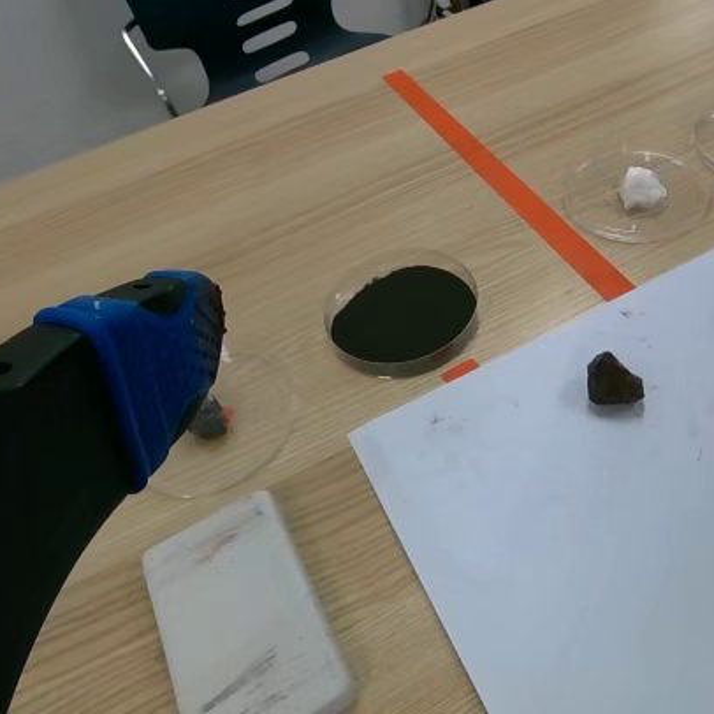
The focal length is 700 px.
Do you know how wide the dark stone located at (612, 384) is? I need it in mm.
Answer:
Probably around 24 millimeters.
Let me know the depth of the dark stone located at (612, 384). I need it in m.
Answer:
Somewhere near 0.324 meters.
